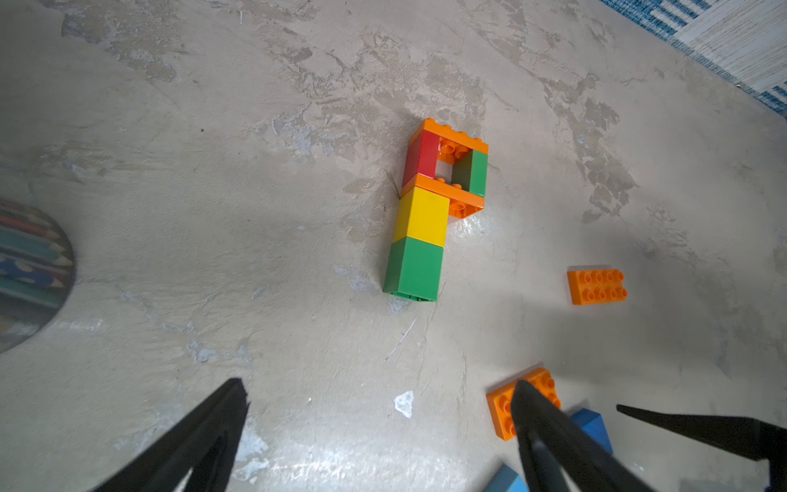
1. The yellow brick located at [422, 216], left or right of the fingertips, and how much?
right: 3.2 cm
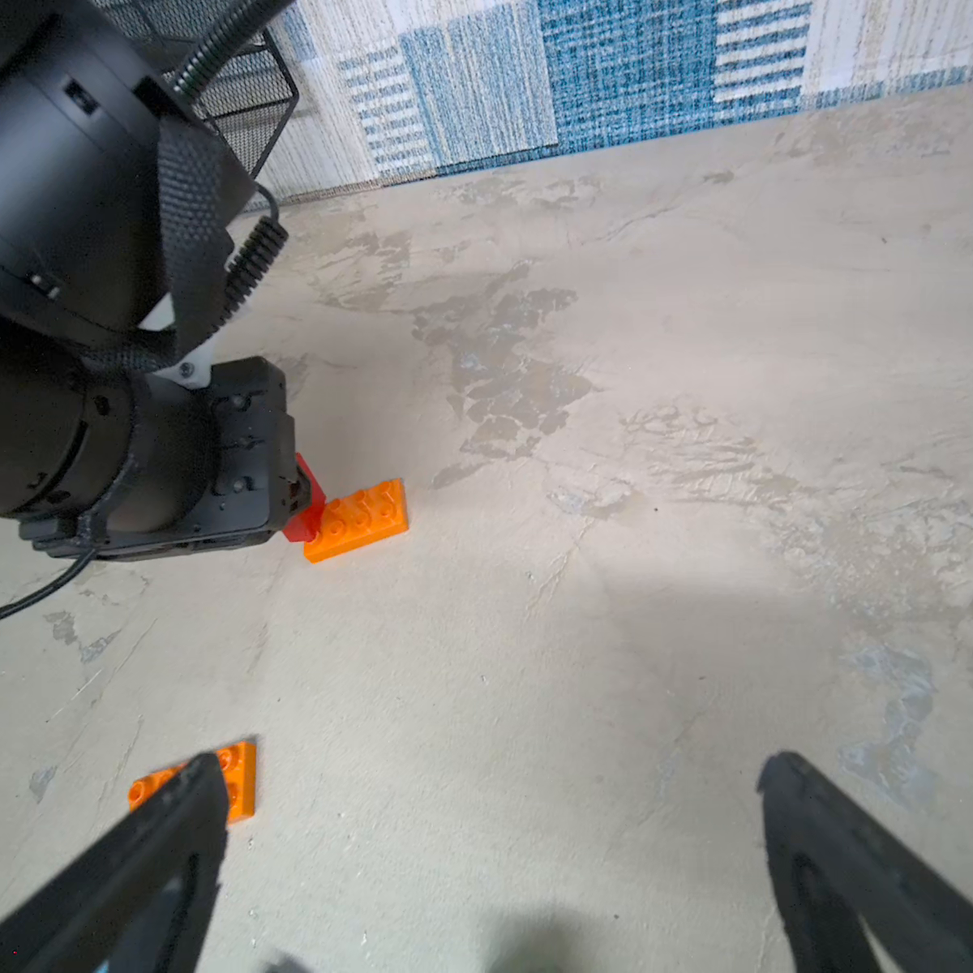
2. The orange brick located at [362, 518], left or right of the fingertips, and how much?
left: 8.3 cm
